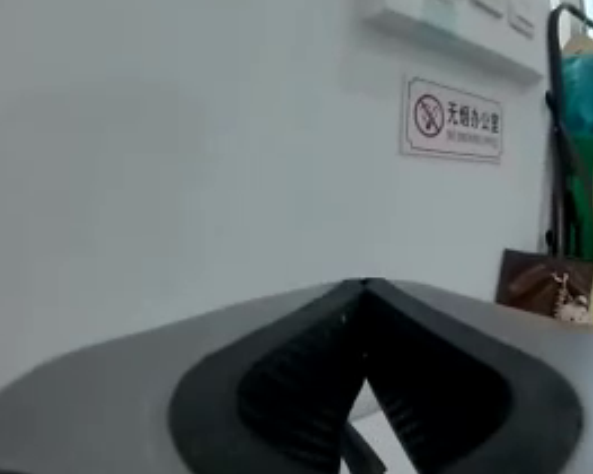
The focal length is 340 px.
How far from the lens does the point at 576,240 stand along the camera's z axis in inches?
22.96

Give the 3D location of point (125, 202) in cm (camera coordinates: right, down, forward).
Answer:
(-16.3, -2.6, 32.1)

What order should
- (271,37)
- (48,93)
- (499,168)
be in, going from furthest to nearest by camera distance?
(499,168), (271,37), (48,93)

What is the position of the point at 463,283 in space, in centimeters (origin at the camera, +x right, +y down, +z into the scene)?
(27.4, 9.1, 55.4)

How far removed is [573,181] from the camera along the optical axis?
0.568m

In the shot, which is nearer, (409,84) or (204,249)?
(204,249)

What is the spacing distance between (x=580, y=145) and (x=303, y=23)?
0.654 metres

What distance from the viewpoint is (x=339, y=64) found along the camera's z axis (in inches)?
14.93

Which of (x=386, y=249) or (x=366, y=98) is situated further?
(x=386, y=249)

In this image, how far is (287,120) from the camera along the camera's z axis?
0.370 meters

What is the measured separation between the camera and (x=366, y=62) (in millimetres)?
394

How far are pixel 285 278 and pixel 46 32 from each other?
1.153 feet

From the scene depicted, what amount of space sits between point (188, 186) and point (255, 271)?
11.9cm

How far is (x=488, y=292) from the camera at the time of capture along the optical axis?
0.592m

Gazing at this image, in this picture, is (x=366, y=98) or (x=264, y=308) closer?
(x=264, y=308)

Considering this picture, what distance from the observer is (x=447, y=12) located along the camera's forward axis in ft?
1.233

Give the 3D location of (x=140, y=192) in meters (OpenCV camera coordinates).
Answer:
(-0.150, -0.036, 0.326)

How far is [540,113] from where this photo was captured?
1.811ft

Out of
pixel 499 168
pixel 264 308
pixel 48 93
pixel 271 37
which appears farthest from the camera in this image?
pixel 499 168

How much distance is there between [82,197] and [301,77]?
0.851 feet

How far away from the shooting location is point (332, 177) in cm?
41.1

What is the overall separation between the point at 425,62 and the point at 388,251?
0.939 feet

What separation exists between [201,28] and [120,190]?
18.0cm
